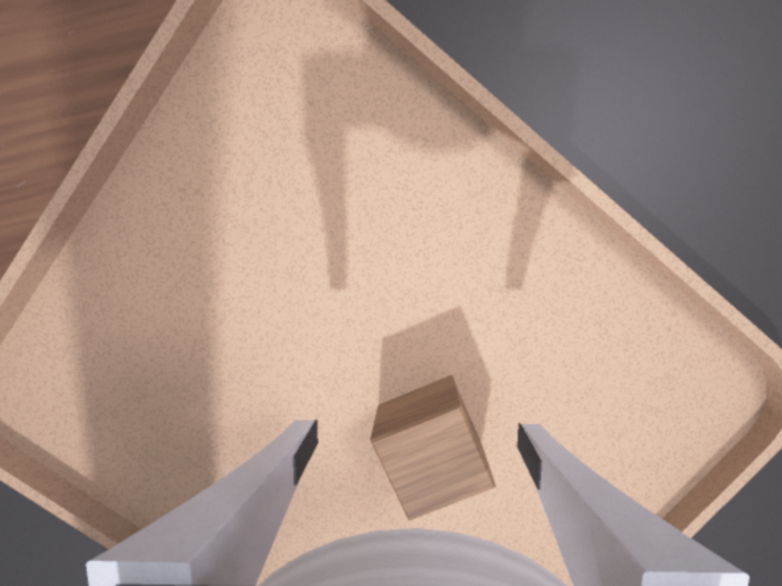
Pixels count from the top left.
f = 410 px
Wrist camera up/down from the gripper's centerline toward the spot at 0,433: down
TCP approach distance the tray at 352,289: 54 mm
the block separation from fingertips: 22 mm
TCP line-up move for the spot at 651,310: right: 108 mm / up: 35 mm
gripper lateral delta to the tray: left: 30 mm
Euclidean distance to the spot at 582,65 from fingertips: 168 mm
the spot at 0,433 horizontal side vs hand: left
